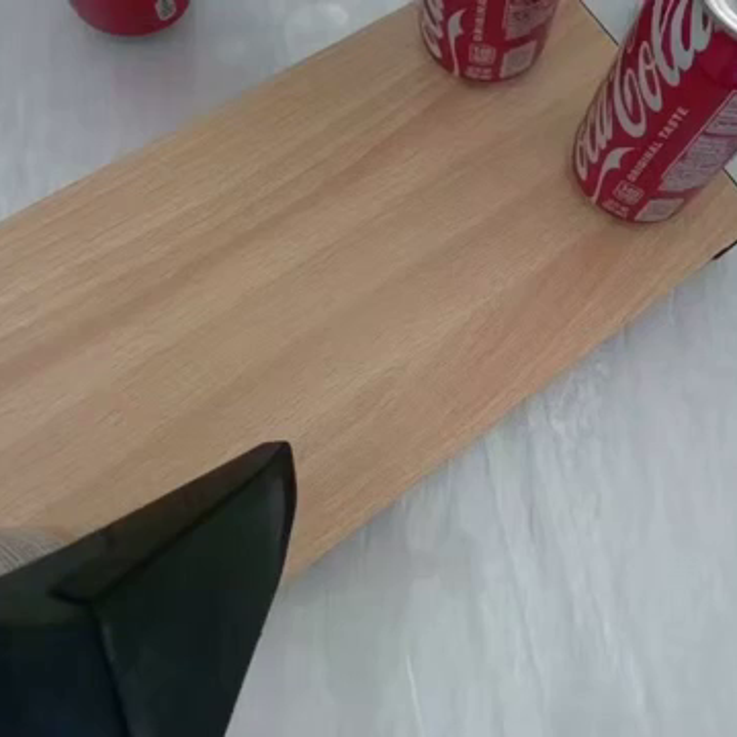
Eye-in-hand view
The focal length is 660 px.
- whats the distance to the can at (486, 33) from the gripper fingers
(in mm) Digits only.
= 254
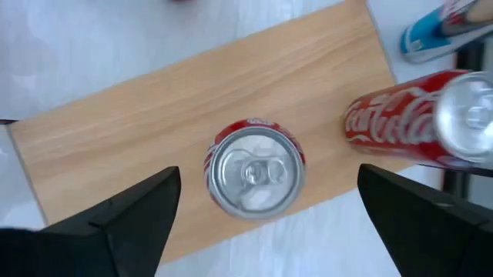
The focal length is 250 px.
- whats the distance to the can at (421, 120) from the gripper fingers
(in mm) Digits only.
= 124
